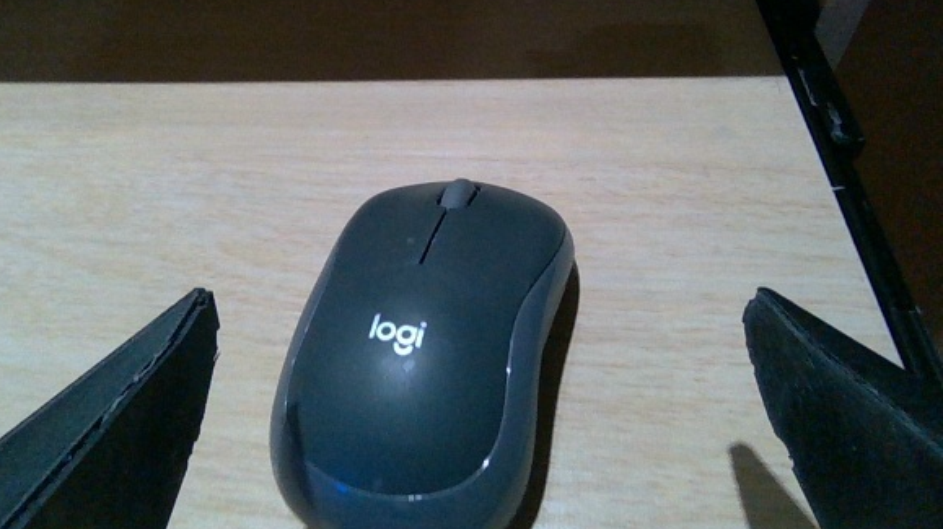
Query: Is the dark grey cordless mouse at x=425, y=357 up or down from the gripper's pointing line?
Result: down
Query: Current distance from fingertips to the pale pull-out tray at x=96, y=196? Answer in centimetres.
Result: 16.8 cm
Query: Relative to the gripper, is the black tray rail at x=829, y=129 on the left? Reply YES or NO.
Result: NO
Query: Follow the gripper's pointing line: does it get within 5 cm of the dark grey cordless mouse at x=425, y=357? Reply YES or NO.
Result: YES
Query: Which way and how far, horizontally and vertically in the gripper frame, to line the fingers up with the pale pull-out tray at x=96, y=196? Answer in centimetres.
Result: left 11.9 cm; down 4.8 cm
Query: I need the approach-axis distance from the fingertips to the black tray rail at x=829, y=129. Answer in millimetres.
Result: 97 mm
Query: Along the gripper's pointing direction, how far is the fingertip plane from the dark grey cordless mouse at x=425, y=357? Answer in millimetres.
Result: 13 mm
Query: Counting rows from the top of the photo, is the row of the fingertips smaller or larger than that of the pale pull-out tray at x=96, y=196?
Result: larger
